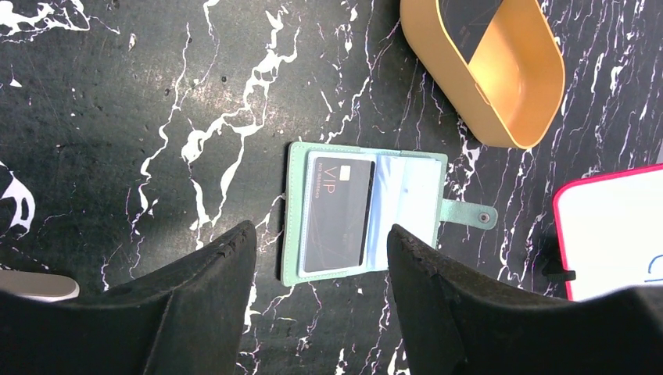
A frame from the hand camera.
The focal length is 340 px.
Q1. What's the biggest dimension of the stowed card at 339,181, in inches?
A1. 3.5in.

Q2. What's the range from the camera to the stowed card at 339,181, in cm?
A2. 25.0cm.

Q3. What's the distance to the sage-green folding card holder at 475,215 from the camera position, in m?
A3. 0.310m.

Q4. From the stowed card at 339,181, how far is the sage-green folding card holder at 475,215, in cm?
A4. 14.5cm.

